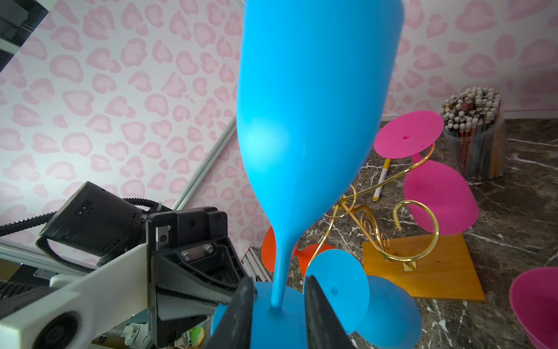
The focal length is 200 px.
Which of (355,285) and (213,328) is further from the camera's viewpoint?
(355,285)

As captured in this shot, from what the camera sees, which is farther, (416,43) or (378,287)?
(416,43)

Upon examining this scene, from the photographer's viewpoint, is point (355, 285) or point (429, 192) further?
point (429, 192)

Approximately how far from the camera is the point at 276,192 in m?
0.085

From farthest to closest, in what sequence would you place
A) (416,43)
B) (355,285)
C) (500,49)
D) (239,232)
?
(239,232) > (416,43) > (500,49) > (355,285)

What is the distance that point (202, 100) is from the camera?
0.733m

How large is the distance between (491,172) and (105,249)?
67.2cm

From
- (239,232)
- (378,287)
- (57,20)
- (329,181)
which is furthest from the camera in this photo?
(239,232)

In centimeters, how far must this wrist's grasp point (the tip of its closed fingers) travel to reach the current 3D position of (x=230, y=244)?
10.5

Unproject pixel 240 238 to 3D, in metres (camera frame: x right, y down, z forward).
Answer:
(-0.171, 0.275, 0.918)

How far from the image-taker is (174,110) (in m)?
0.702

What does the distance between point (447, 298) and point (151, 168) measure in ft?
2.891

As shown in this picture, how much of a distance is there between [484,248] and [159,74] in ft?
3.172

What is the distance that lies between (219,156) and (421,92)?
0.727m

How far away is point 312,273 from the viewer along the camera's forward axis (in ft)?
0.741

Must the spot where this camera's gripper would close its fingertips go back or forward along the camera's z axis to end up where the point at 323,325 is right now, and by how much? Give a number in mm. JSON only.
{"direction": "back", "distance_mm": 31}

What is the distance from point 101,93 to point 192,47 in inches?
12.60

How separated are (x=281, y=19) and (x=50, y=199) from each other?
894 mm

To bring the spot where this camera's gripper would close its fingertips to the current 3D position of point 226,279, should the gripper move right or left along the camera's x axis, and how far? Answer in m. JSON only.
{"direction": "left", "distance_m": 0.045}

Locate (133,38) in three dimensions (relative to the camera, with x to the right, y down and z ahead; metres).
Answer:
(-0.454, -0.404, 0.615)

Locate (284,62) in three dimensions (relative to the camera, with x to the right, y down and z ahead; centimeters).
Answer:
(0.3, -3.8, 7.1)

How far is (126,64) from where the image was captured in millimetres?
621

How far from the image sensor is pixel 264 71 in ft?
0.248

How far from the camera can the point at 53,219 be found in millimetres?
180

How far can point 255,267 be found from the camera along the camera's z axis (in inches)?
33.03

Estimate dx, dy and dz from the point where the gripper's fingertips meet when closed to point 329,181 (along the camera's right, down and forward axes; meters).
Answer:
(0.023, -0.048, -0.012)

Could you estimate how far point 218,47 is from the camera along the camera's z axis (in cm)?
72.1
